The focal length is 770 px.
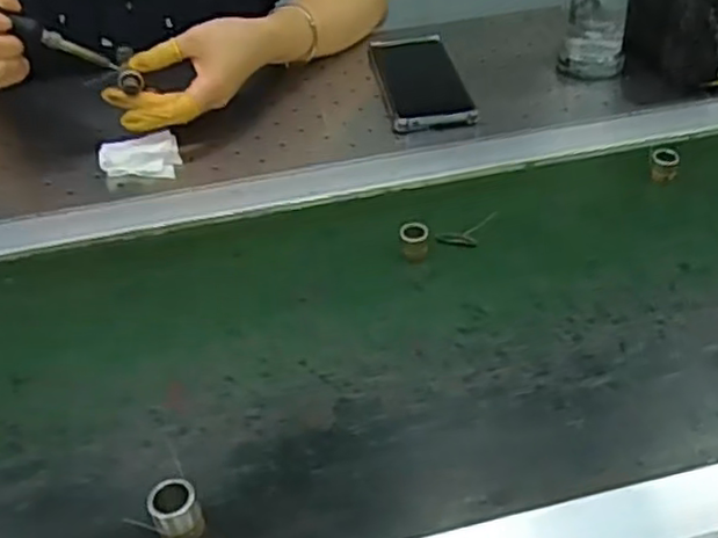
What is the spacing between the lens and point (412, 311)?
1.679ft

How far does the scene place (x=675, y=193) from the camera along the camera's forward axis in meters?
0.600

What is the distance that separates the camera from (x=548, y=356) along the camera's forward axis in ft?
1.559

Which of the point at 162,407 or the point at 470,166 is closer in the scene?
the point at 162,407

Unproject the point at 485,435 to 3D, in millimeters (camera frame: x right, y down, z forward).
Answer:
(72, 95, 436)

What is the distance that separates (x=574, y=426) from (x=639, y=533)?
1.062 feet

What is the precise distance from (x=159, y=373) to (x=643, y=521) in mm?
470

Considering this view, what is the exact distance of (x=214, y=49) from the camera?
25.52 inches

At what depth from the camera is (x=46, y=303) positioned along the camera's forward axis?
0.539 meters

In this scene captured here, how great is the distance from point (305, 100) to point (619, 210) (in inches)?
12.15

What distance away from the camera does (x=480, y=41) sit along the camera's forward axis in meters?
0.807

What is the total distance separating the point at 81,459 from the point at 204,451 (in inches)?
2.71

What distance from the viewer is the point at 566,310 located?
503 mm

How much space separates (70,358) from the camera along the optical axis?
49.8 centimetres

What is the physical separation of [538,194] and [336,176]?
0.533ft

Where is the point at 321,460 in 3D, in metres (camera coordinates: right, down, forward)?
(-0.021, 0.107, 0.429)

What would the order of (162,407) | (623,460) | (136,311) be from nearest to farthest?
1. (623,460)
2. (162,407)
3. (136,311)

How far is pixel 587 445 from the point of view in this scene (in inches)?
16.86

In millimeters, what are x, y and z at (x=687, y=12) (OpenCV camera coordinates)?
(291, -228, 671)

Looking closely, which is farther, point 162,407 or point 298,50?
point 298,50

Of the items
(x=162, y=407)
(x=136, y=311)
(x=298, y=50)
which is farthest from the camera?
(x=298, y=50)

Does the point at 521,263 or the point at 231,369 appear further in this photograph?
the point at 521,263

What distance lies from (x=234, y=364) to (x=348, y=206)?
170 millimetres
